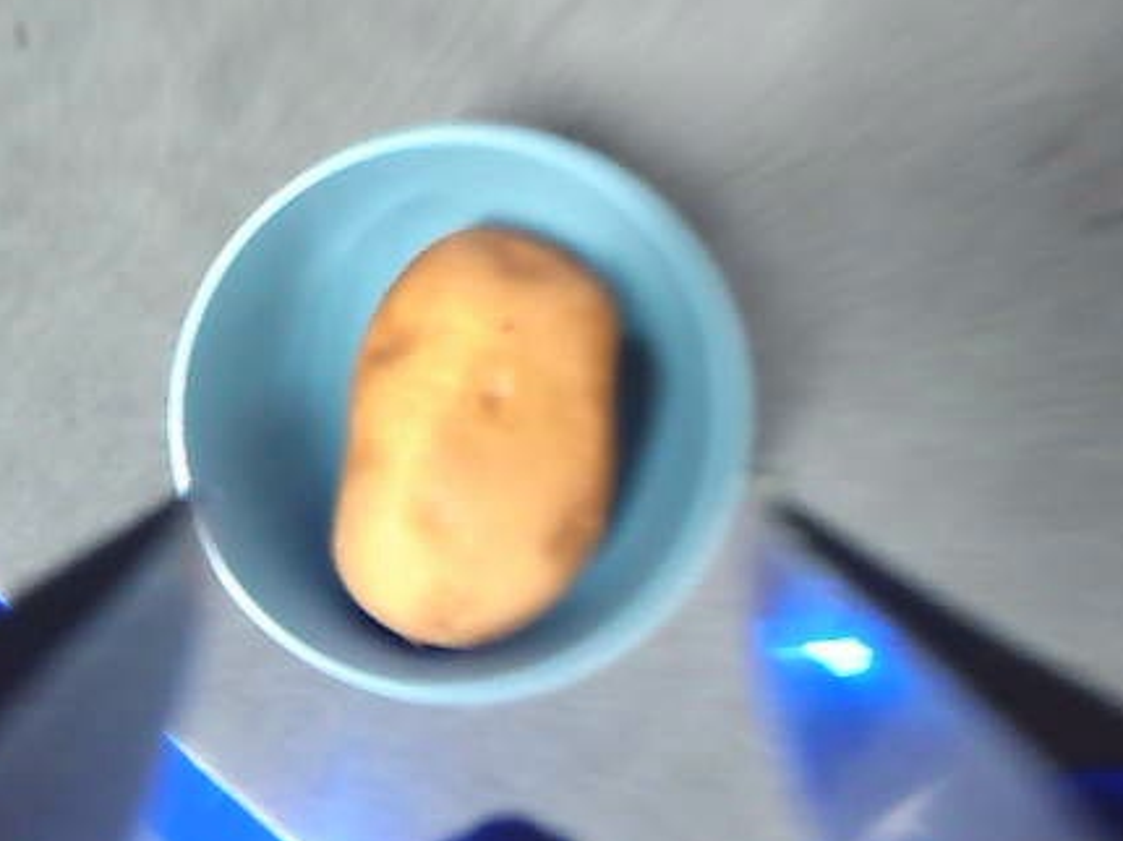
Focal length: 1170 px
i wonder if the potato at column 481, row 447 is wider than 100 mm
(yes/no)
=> No.
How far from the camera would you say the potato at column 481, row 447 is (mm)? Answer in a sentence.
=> The photo places the potato at column 481, row 447 at a depth of 248 mm.
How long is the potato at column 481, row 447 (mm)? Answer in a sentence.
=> Taking its longest dimension, the potato at column 481, row 447 measures about 91 mm.
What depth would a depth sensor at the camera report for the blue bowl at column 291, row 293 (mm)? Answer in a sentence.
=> In this image, the depth of the blue bowl at column 291, row 293 is roughly 270 mm.
